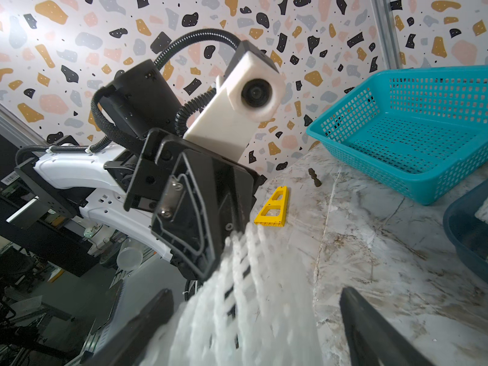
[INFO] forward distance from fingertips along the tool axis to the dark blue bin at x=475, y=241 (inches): 6.2
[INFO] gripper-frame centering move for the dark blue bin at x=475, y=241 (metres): 0.299 right, 0.106 down
